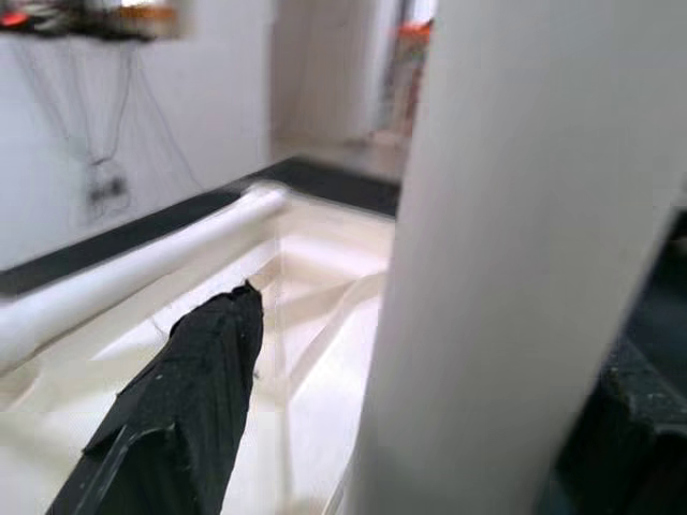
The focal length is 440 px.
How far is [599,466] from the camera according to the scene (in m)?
0.06

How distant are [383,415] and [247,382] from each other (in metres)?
0.04

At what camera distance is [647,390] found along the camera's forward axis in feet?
0.20

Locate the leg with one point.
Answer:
(515, 268)

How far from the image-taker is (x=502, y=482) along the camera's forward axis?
0.202 feet

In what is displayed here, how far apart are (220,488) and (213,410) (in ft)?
0.05

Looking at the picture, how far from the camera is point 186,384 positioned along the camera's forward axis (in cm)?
6.4

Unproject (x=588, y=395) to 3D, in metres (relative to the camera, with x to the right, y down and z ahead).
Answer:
(0.034, 0.020, 0.060)

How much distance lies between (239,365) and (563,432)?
0.06 m

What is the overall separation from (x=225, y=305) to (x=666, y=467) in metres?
0.07

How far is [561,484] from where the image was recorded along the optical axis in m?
0.07

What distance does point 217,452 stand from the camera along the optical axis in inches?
2.87

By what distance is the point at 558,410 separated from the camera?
0.193 ft

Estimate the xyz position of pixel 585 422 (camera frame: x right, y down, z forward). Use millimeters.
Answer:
(35, 24, 62)

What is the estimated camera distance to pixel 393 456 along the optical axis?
6.5 cm
